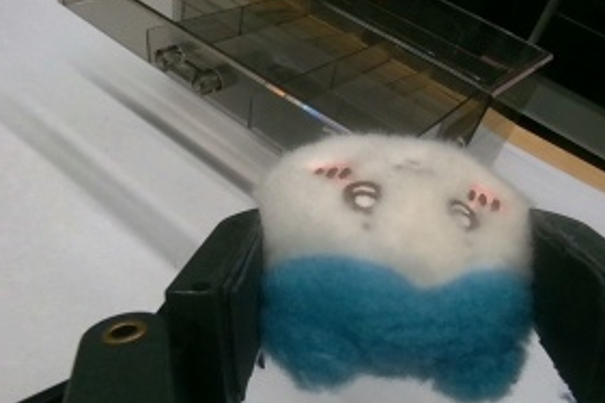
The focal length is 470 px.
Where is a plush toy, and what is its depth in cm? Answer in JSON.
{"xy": [395, 263], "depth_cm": 7.4}
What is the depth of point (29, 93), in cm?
29.7
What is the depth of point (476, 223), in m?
0.083
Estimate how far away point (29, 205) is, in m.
0.234
